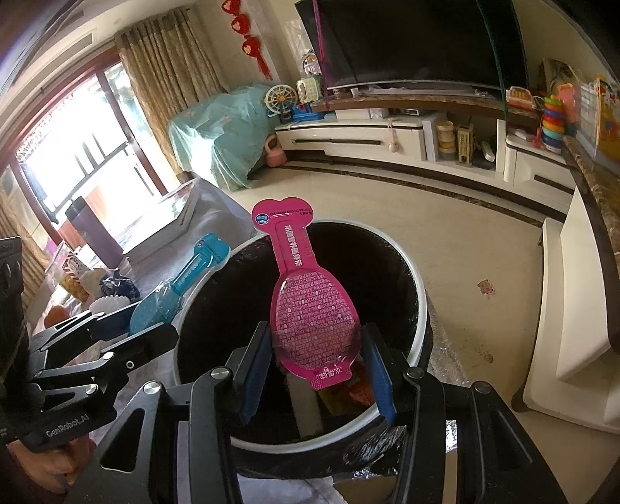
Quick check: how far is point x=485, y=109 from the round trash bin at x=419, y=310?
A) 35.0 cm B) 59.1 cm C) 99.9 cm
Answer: C
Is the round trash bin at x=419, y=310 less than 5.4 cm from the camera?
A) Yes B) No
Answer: B
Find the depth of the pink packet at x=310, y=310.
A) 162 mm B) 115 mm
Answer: B
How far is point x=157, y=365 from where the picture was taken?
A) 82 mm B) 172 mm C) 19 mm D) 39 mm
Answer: B
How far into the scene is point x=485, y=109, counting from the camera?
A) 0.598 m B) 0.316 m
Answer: A
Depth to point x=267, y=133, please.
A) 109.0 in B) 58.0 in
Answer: B
